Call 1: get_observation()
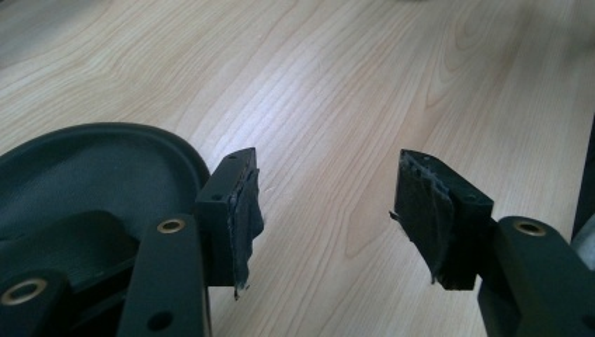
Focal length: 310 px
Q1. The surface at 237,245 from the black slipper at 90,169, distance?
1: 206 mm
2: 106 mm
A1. 2: 106 mm

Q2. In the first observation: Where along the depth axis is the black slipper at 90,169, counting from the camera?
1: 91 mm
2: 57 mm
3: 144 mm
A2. 3: 144 mm

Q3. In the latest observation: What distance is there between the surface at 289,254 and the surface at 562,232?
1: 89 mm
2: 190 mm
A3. 2: 190 mm

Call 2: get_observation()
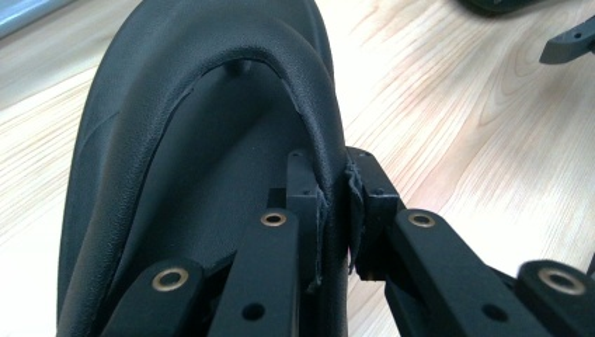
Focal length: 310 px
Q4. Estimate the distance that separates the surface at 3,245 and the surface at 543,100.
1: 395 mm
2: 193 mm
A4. 1: 395 mm

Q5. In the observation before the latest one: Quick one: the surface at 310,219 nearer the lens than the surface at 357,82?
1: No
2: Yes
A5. 2: Yes

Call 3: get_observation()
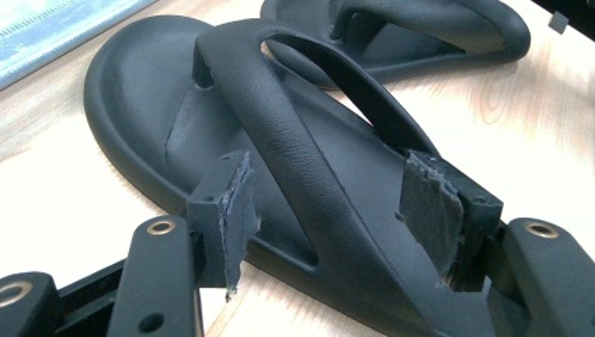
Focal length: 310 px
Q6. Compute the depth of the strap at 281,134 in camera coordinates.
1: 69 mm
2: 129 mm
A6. 2: 129 mm

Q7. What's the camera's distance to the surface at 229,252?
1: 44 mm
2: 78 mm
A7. 2: 78 mm

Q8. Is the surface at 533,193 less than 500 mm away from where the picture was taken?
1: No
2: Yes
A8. 2: Yes

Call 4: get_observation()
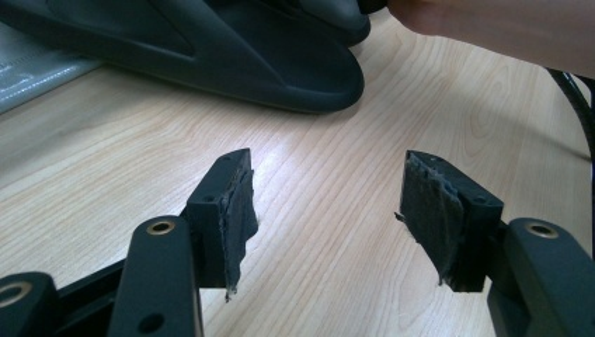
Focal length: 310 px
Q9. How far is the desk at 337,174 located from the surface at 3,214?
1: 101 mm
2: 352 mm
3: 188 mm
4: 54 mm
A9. 3: 188 mm

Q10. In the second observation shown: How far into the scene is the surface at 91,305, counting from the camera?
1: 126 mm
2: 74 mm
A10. 2: 74 mm

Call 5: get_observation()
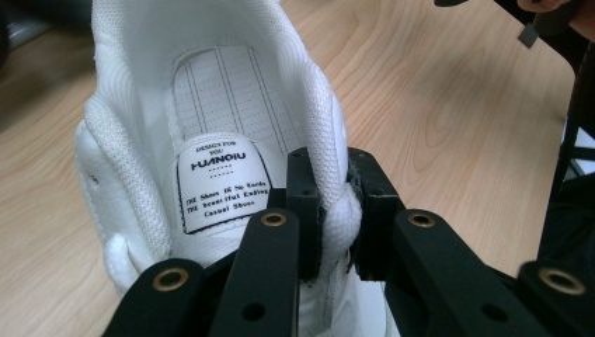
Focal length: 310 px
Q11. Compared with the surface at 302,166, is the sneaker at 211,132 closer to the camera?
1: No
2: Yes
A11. 1: No

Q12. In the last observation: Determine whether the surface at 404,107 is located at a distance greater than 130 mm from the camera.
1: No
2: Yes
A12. 2: Yes

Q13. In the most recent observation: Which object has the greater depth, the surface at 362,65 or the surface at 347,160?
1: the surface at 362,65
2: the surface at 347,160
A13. 1: the surface at 362,65

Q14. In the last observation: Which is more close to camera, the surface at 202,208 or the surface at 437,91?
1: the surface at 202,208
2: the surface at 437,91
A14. 1: the surface at 202,208

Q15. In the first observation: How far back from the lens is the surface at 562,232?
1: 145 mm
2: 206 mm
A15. 2: 206 mm

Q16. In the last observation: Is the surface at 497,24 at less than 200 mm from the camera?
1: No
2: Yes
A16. 1: No

